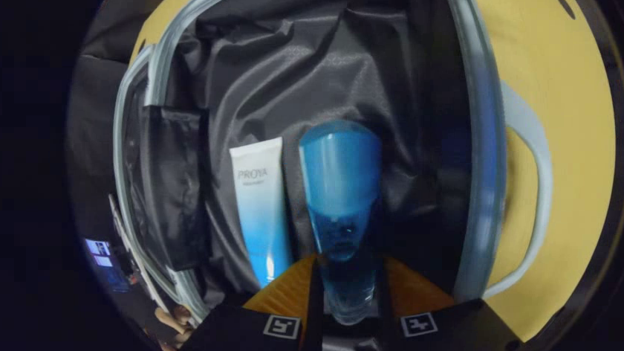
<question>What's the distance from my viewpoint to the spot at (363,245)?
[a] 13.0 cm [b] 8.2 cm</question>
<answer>a</answer>
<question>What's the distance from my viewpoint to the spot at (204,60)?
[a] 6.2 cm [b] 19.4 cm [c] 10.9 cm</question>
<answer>b</answer>
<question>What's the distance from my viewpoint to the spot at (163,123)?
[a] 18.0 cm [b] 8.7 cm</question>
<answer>a</answer>
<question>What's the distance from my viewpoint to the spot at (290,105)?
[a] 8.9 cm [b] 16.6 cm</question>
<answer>b</answer>
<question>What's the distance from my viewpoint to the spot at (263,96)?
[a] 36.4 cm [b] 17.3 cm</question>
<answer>b</answer>
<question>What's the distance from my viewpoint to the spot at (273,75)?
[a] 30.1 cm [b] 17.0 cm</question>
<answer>b</answer>
